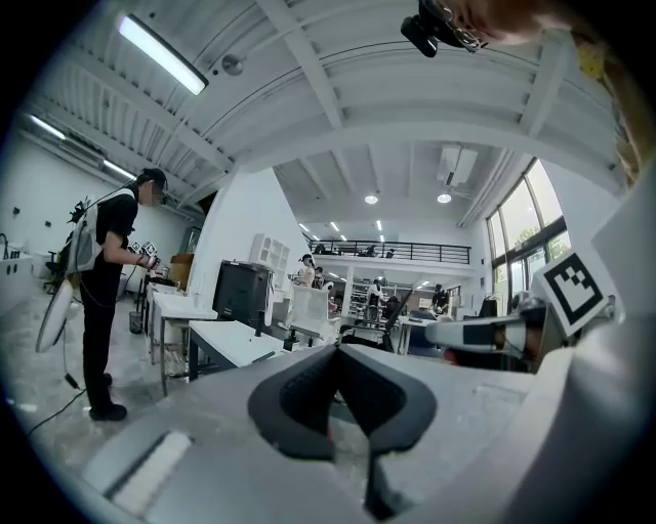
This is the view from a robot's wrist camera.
Q: distance camera pixel (349, 205)
Give it in centimeters.
A: 673 centimetres
Q: I'd like the distance from the camera to pixel (437, 254). Give it in centimeters.
A: 542 centimetres
Q: Estimate how far from the lens pixel (393, 259) is. Give it in centimeters.
A: 576 centimetres
Q: For pixel (303, 166) and pixel (373, 291), which is farther from the camera?
A: pixel (303, 166)
Q: How far from the camera would you say pixel (405, 269) is in centimeters?
A: 555 centimetres
Q: Distance from pixel (420, 264) to pixel (303, 166) in centimeters?
A: 581 centimetres
